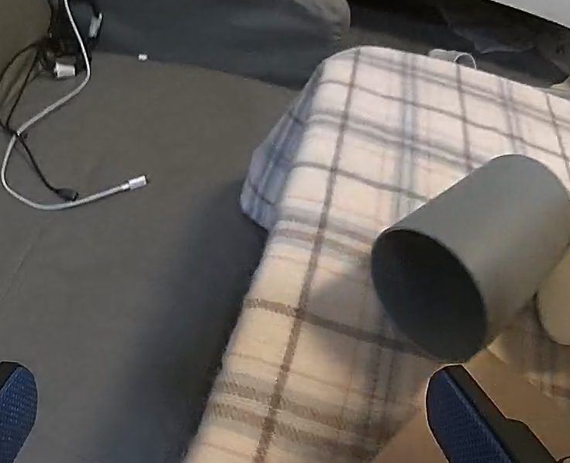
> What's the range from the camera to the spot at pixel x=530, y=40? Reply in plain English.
150.1cm or so.
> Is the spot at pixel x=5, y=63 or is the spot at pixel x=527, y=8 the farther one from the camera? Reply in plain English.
That would be the spot at pixel x=527, y=8.
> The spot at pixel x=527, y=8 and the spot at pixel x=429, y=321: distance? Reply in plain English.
Roughly 133.0cm.
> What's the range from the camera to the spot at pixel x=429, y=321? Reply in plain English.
Approximately 22.3cm.
